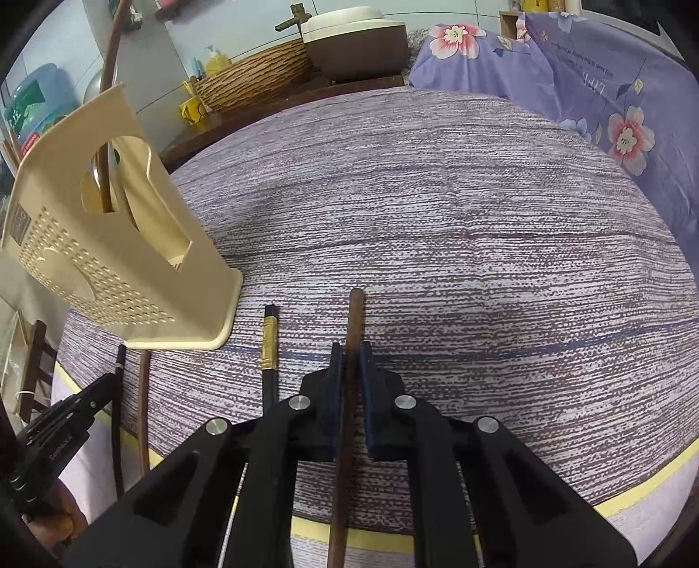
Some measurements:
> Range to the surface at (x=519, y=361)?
Approximately 10.6 cm.
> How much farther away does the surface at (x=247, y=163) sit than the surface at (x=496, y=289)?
Looks like 17.4 cm.
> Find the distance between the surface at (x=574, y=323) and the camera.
The camera is 10.4 cm from the surface at (x=574, y=323).
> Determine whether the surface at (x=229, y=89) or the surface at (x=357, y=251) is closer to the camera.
Going with the surface at (x=357, y=251).
